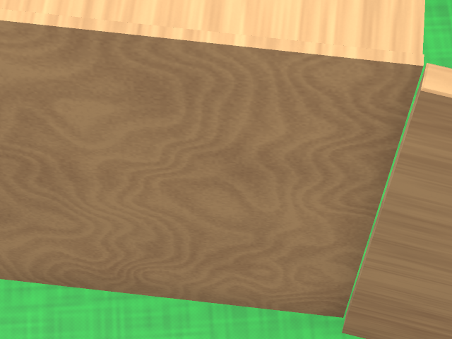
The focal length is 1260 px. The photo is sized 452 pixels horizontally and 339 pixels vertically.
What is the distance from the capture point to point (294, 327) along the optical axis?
31.22 inches

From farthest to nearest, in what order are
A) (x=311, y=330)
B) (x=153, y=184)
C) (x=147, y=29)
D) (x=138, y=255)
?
(x=311, y=330)
(x=138, y=255)
(x=153, y=184)
(x=147, y=29)

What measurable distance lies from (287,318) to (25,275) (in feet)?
0.548

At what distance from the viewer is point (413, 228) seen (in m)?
0.636

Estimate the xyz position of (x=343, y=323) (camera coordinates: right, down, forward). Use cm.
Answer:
(7.4, 9.7, 79.5)

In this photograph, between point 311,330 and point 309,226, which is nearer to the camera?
point 309,226

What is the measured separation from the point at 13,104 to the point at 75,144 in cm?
4.3

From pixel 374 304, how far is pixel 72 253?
18.1 cm

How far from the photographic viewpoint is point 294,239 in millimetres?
698

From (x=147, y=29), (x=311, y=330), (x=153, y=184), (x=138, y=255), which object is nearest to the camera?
(x=147, y=29)

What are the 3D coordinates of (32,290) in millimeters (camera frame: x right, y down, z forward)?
(-122, 77, 799)

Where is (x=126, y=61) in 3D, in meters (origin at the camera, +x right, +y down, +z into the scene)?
(-0.043, -0.047, 0.549)

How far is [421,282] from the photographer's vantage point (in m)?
0.691

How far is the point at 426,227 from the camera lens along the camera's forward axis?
631mm

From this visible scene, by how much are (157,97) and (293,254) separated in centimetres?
17.8

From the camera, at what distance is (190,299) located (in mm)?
798

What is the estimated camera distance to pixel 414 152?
568 millimetres

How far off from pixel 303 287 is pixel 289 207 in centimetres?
10.9

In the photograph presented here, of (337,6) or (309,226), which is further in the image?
(309,226)

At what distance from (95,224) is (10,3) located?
0.203 meters

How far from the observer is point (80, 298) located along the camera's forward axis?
2.618 ft

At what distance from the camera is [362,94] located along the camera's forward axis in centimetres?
55.2
